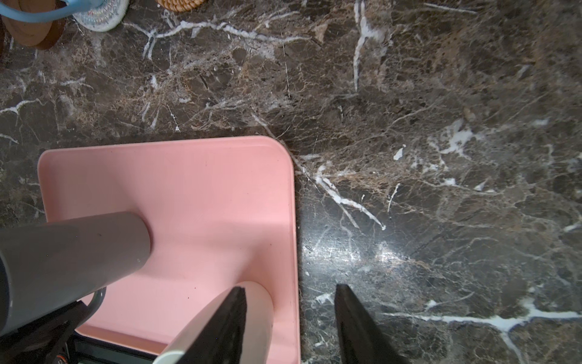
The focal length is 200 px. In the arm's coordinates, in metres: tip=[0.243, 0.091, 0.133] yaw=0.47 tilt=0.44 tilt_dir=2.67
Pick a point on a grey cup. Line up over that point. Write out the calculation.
Grey cup: at (72, 258)
Where the gripper would land: (320, 217)
Error right in the picture ~ -0.210 m
Error up in the picture ~ -0.025 m
Picture right, in the arm's axes = (cos(yaw), sin(yaw)) = (cos(0.47), sin(0.47)) = (0.892, 0.453)
Picture up, in the arm's axes = (-sin(yaw), cos(yaw)) = (-0.453, 0.892)
Move = error right * picture right + error up * picture up = -0.210 * (0.892, 0.453) + (-0.025) * (-0.453, 0.892) = (-0.176, -0.117) m
Goal = tip + move = (0.243, 0.091) + (-0.176, -0.117) = (0.067, -0.026) m
Distance to move = sqrt((-0.176)**2 + (-0.117)**2) = 0.211 m
Lined up before moving (within 0.02 m)? 0.211 >= 0.02, so no
